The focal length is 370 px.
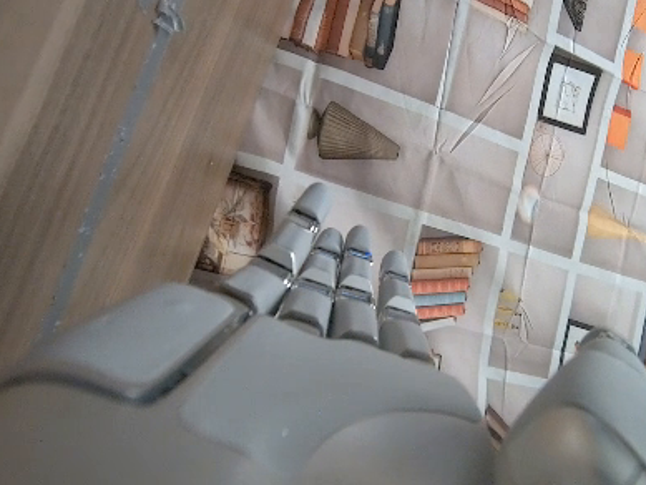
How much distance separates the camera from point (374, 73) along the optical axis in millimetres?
549

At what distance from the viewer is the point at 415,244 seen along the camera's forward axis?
0.556 m

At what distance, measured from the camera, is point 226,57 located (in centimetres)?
40.7

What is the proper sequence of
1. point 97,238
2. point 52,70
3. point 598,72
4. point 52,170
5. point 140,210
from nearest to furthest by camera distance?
point 52,70 < point 52,170 < point 97,238 < point 140,210 < point 598,72

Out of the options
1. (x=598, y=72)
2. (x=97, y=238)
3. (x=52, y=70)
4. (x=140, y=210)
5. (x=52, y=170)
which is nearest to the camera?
(x=52, y=70)

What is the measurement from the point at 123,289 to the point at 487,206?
47.7 centimetres

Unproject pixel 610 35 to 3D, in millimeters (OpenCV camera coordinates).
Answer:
(485, -328, 540)

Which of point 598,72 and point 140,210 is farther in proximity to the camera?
point 598,72

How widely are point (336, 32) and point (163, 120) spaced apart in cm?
32.4

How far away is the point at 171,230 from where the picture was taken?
424 millimetres

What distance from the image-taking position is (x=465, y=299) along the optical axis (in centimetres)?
55.9

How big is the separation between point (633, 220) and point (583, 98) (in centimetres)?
22.0

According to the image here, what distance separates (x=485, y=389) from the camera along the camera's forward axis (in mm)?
560

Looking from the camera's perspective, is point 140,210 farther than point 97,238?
Yes

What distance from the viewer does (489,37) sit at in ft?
1.778

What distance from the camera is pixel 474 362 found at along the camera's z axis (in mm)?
558

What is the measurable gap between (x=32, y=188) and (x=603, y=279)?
2.361 feet

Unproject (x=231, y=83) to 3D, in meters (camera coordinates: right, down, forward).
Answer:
(-0.092, -0.160, 0.442)

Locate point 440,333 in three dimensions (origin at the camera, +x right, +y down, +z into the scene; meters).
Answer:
(0.188, 0.133, 0.555)

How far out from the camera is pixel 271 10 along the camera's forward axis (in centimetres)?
48.1

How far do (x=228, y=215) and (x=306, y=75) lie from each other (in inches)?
8.42

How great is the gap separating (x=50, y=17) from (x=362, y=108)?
0.404m

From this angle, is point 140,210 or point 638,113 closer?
point 140,210
